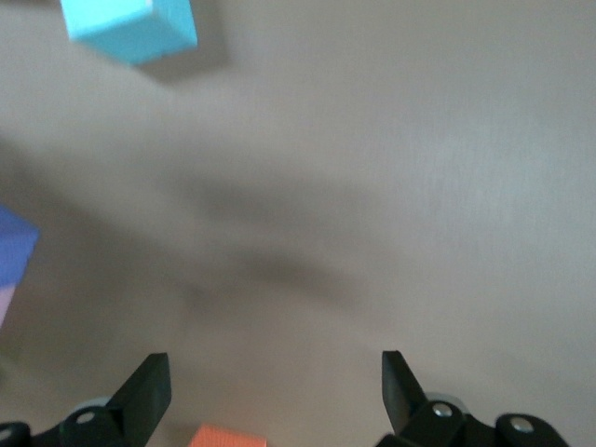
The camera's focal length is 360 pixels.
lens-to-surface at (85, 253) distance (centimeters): 30.9
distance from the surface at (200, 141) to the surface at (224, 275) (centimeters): 10.7
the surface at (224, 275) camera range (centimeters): 29.0
